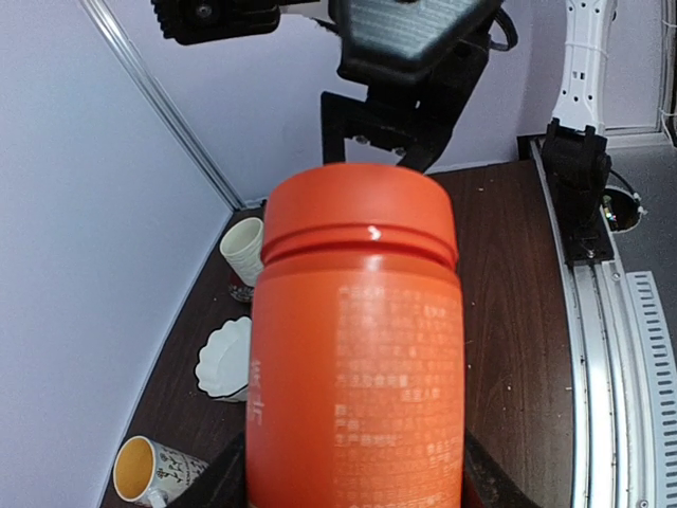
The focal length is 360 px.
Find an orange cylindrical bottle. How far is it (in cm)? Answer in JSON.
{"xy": [355, 402], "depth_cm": 6.0}
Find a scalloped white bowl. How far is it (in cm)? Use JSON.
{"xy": [222, 370], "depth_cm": 52.4}
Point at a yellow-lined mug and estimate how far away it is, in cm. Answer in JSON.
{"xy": [153, 473], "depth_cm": 31.6}
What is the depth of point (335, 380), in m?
0.062
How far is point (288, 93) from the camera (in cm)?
65.2
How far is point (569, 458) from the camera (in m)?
0.274
